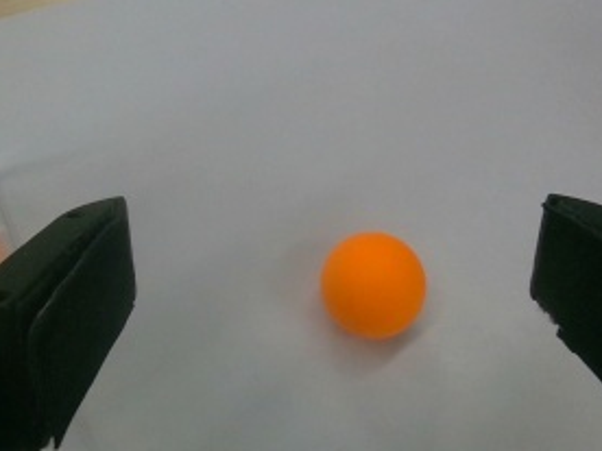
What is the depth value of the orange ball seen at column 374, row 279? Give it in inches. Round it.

about 7 inches

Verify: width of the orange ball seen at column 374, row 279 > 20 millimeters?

yes

